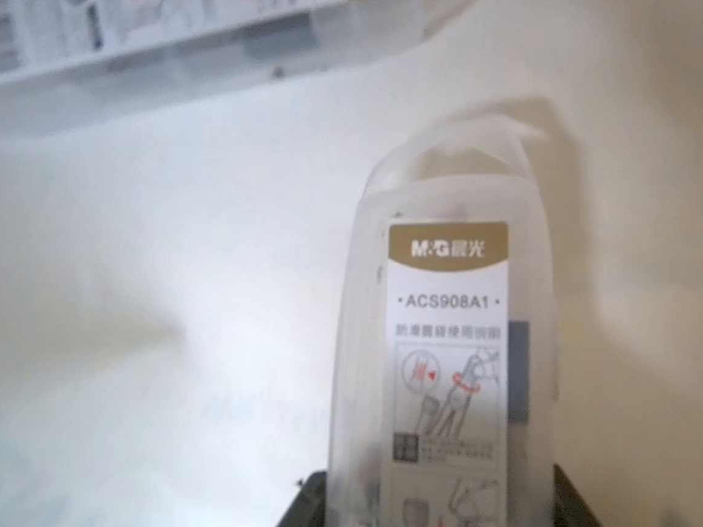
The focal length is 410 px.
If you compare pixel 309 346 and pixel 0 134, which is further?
pixel 0 134

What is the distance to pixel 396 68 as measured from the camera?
0.10m

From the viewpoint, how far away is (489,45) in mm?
100

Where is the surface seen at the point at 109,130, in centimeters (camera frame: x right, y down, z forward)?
(-6.2, -3.3, 12.4)

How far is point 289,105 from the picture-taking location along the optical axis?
0.369 ft

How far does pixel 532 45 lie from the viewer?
0.10 meters

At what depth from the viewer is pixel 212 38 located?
100 mm

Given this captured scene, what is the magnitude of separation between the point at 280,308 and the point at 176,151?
48mm

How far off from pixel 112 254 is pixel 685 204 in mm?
147

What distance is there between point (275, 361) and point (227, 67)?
70mm

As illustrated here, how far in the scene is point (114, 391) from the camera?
12.0 cm

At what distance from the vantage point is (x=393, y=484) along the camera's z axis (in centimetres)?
7.5

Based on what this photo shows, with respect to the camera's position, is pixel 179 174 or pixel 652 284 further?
pixel 179 174

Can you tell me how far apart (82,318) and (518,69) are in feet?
0.42

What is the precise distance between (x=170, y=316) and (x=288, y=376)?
34 mm

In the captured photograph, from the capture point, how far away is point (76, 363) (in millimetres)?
123

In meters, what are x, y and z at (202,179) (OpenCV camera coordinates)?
(-0.037, -0.020, 0.117)

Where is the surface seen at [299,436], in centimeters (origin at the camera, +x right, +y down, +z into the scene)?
(-1.2, 4.1, 10.9)

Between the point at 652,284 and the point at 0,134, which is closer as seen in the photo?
the point at 652,284

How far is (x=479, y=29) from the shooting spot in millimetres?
101

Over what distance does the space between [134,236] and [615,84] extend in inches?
5.08
